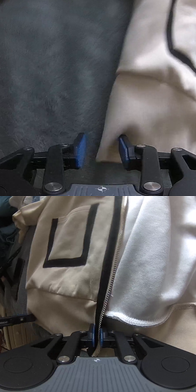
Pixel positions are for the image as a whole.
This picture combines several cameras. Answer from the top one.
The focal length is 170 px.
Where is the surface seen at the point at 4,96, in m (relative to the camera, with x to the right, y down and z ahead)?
(-0.080, -0.002, 0.127)

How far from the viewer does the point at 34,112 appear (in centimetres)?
13.8

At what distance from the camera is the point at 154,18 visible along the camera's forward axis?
0.534ft

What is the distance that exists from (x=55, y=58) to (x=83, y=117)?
0.059 metres

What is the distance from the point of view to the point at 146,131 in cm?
15.6

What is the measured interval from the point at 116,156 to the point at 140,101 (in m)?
0.057

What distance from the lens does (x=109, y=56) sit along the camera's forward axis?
162 millimetres

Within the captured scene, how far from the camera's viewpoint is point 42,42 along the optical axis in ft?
0.456

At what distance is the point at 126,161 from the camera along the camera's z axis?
0.097 meters

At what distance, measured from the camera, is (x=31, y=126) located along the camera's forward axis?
0.137 metres

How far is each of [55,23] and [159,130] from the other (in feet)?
0.478

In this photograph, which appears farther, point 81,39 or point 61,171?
point 81,39

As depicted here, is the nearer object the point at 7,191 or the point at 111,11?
the point at 7,191

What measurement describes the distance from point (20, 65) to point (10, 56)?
0.50 inches

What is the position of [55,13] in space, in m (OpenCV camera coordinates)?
(-0.041, -0.081, 0.142)

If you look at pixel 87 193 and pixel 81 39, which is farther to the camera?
pixel 81 39

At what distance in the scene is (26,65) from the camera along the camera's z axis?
13.5 cm
